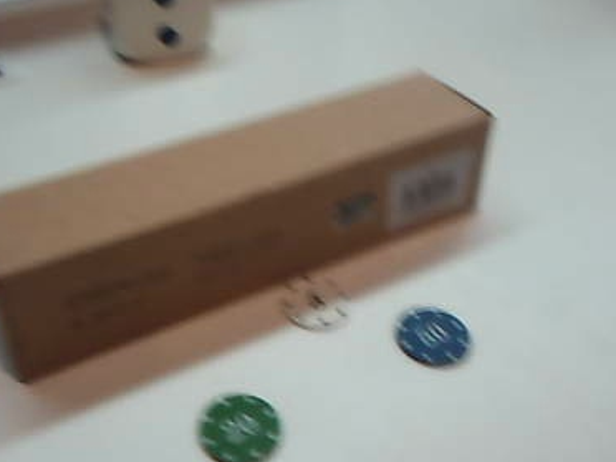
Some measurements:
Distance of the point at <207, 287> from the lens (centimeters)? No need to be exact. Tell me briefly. It's about 39cm away.
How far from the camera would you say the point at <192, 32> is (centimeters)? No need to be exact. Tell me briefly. It's about 60cm away.
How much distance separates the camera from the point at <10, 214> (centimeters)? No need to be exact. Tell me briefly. Roughly 35cm from the viewpoint.
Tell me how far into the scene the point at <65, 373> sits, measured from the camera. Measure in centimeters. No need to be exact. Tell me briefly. Roughly 36cm from the viewpoint.
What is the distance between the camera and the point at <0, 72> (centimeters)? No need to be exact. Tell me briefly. Estimated at 58cm.
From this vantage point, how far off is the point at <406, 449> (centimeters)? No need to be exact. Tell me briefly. It's about 34cm away.
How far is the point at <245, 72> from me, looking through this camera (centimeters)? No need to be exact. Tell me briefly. Somewhere near 60cm.
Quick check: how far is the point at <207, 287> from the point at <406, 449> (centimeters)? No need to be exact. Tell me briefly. approx 13cm
